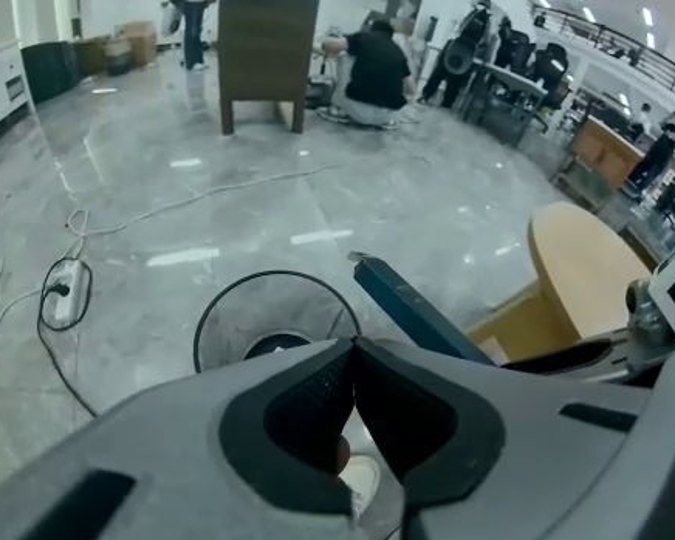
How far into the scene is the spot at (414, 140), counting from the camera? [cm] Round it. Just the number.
147
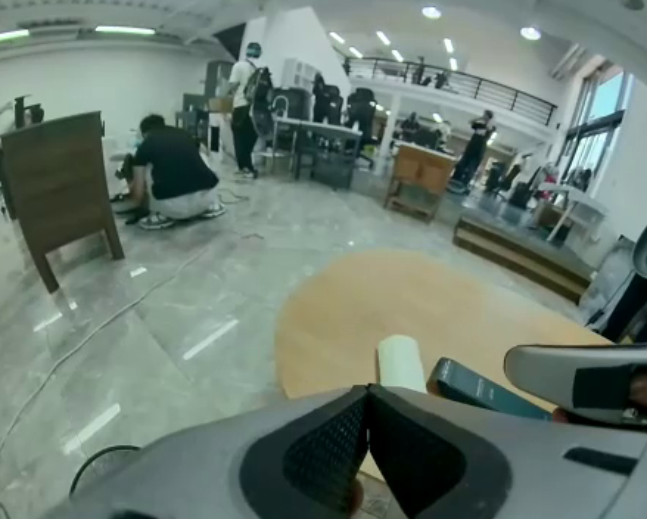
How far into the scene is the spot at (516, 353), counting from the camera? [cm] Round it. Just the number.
9
